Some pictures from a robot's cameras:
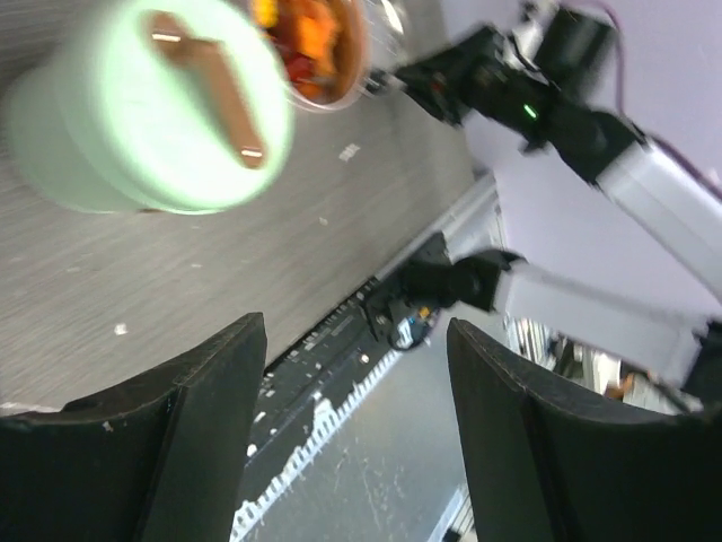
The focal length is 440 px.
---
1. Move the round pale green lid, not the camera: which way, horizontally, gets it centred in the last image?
right
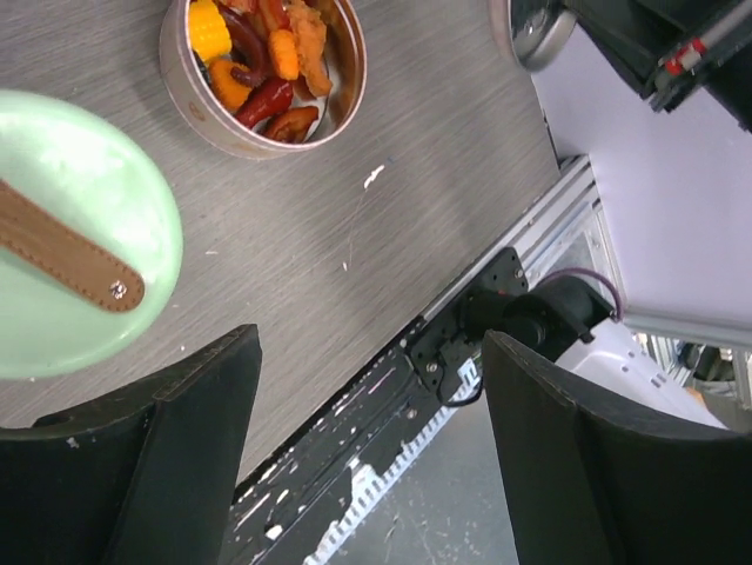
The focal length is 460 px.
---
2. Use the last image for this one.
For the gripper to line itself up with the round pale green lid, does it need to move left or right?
left
